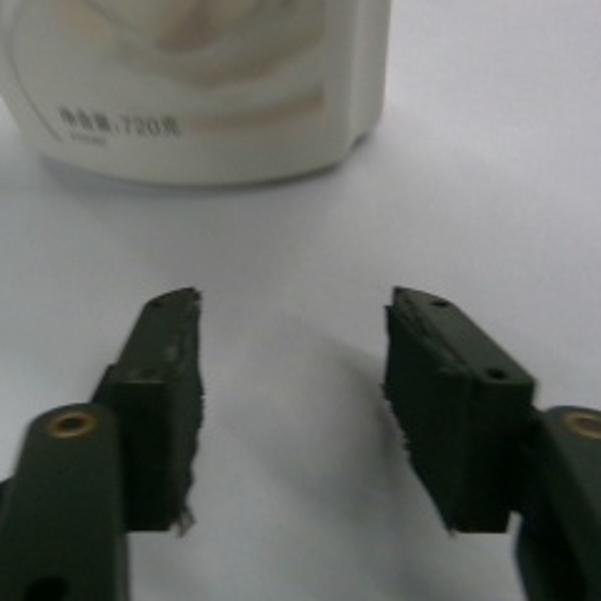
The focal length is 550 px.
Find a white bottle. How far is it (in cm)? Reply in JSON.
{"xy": [196, 86], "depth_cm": 11.6}
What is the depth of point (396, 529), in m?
0.104
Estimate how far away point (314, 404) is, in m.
0.117
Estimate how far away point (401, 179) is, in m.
0.143
